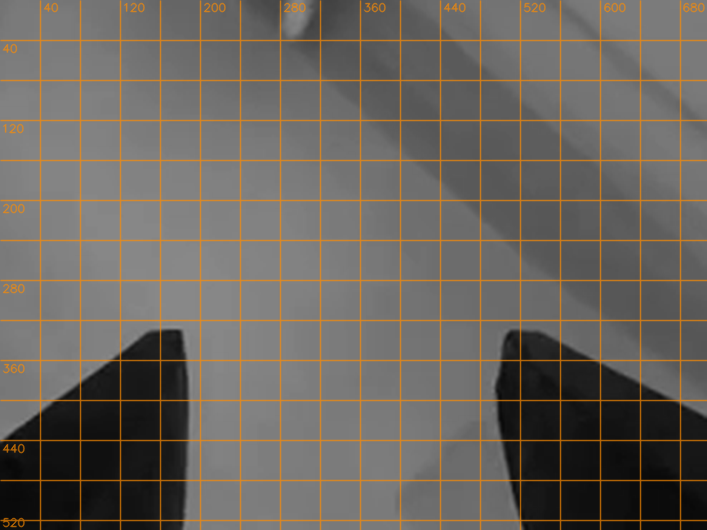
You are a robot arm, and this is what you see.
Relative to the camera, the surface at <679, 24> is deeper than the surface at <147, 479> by 13.9 cm.
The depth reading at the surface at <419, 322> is 22.9 cm.
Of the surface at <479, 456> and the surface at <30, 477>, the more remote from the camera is the surface at <479, 456>.
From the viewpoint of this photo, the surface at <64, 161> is 24.1 cm away.
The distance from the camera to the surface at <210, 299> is 23.6 cm.
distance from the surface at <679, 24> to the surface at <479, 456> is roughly 11.2 cm
